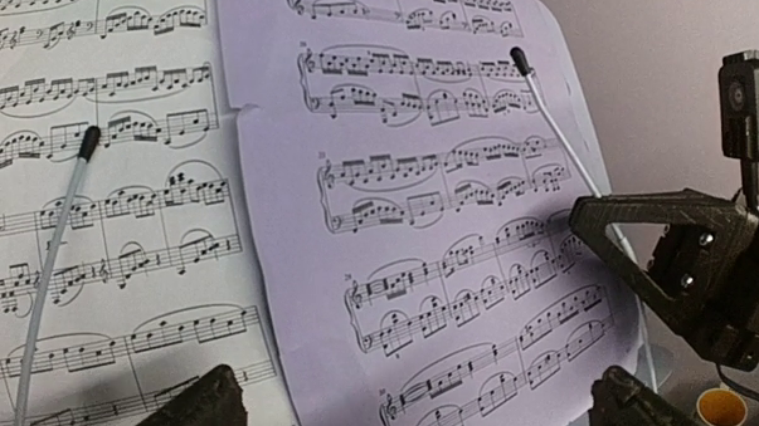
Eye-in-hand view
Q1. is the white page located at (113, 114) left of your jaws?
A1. Yes

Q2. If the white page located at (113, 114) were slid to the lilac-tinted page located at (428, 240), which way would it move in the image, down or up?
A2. Down

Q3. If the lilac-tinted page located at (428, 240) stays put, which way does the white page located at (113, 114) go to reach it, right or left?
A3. Right

